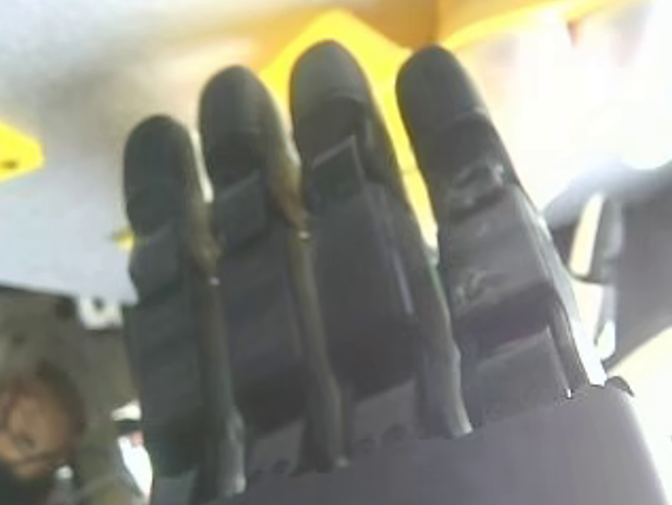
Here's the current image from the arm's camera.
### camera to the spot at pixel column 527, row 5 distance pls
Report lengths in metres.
It's about 0.242 metres away.

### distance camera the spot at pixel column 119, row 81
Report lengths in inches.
Roughly 9.8 inches from the viewpoint.

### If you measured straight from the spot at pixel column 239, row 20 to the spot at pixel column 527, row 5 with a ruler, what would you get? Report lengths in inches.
3.6 inches or so.

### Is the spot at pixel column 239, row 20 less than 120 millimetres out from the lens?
No.

